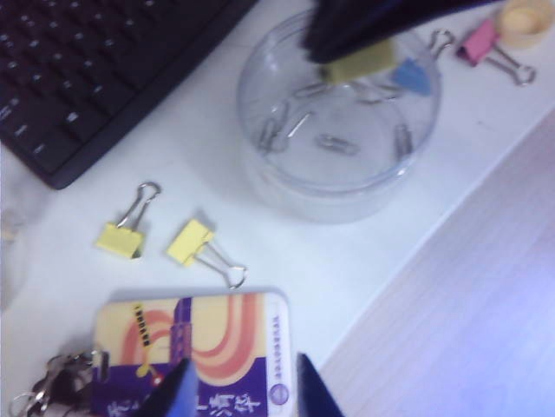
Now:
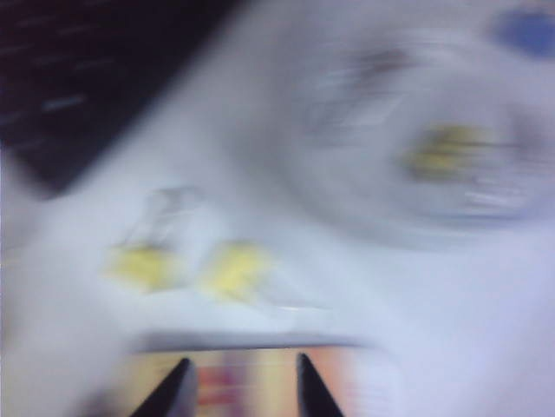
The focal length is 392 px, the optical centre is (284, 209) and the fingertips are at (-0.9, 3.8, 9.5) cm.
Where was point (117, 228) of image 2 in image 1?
[110, 211]
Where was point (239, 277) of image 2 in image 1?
[192, 245]
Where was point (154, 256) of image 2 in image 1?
[134, 232]
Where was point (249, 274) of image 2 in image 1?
[199, 243]
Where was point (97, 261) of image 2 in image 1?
[91, 236]
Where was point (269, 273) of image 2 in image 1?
[213, 242]
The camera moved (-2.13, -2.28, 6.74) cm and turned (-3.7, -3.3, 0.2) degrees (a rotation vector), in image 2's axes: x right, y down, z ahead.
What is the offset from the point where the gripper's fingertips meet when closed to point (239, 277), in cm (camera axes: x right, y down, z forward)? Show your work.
Match in image 1: (192, 245)
Lens distortion: small
Without the rotation = (192, 245) rotated by (3.7, 3.3, -0.2) degrees = (216, 220)
Shift in y = 220 − 277 = -57 px
Pixels from centre = 220 − 209 = 11 px
Depth = (focal length × move down − pixels from centre × move ahead) ÷ shift = (392 × (-2.28) − 11 × 6.74) ÷ (-57) = (-893.76 − 74.14) ÷ (-57) = -967.9 ÷ (-57) = 17.0 cm
Right of the camera = (x − centre x) × depth ÷ focal length = (239 − 284) × 17.0 ÷ 392 = -2.0 cm
Down from the camera = (y − centre y) × depth ÷ focal length = (277 − 209) × 17.0 ÷ 392 = 2.9 cm
From the fingertips = (right, down, depth) − fingertips = (-2.0, 2.9, 17.0) − (-0.9, 3.8, 9.5) = (-1.1, -0.9, 7.5) cm
If I closed now, would that point be between the fingertips? no
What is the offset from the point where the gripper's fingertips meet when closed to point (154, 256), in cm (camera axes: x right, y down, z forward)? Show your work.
Match in image 1: (134, 232)
Lens distortion: small
Without the rotation = (134, 232) rotated by (3.7, 3.3, -0.2) degrees = (160, 207)
Shift in y = 207 − 256 = -49 px
Pixels from centre = 207 − 209 = -2 px
Depth = (focal length × move down − pixels from centre × move ahead) ÷ shift = (392 × (-2.28) − (-2) × 6.74) ÷ (-49) = (-893.76 − (-13.48)) ÷ (-49) = -880.28 ÷ (-49) = 18.0 cm
Right of the camera = (x − centre x) × depth ÷ focal length = (154 − 284) × 18.0 ÷ 392 = -6.0 cm
Down from the camera = (y − centre y) × depth ÷ focal length = (256 − 209) × 18.0 ÷ 392 = 2.2 cm
From the fingertips = (right, down, depth) − fingertips = (-6.0, 2.2, 18.0) − (-0.9, 3.8, 9.5) = (-5.1, -1.6, 8.5) cm
If I closed now, would that point be between the fingertips? no
